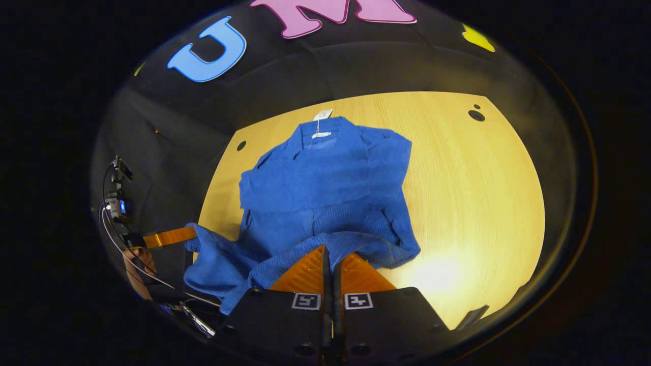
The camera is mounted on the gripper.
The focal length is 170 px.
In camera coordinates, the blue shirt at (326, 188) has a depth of 32.4 cm.
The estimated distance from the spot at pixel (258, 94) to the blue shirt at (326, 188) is 48.5 cm.
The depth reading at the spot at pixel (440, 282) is 18.1 cm.
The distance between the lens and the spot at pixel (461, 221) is 21.5 cm.
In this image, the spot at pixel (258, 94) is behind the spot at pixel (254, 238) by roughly 13.2 cm.
